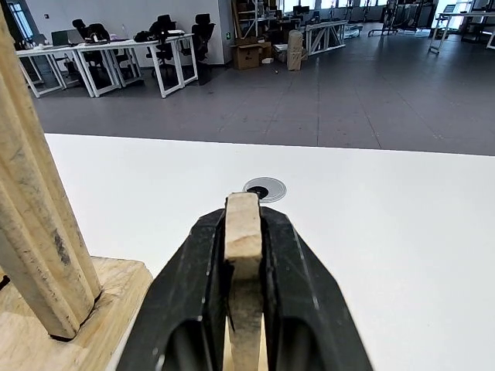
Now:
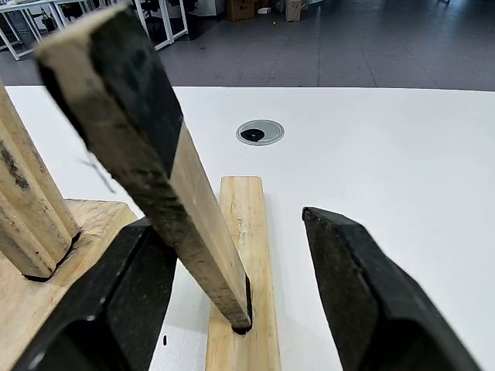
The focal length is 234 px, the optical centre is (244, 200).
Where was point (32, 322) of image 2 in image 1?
out of view
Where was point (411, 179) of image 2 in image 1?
[403, 242]
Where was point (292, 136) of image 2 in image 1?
[295, 195]
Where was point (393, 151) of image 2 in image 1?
[386, 212]
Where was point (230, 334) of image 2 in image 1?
out of view
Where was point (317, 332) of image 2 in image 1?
out of view
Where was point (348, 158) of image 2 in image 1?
[345, 219]
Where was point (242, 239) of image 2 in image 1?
hidden
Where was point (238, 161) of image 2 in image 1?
hidden
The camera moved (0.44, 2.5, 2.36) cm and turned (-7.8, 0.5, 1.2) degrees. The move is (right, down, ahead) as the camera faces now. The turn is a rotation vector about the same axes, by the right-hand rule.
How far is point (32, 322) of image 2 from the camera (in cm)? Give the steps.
Same point in image 1: out of view, so can't triangulate
Depth by eye ≈ 12.5 cm
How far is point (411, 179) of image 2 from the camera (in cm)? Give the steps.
Same point in image 1: (403, 242)
Lens distortion: small
With the camera's turn undone = (403, 242) rotated by (7.8, -0.5, -1.2) degrees = (398, 206)
Parallax in y = 206 - 179 = 27 px
Pixels from centre = 206 - 200 = 6 px
Depth = (focal length × move down - pixels from centre × move ahead) / parallax = (234 × 2.5 - 6 × 2.36) / 27 = (585 - 14.16) / 27 = 570.84 / 27 = 21.1 cm
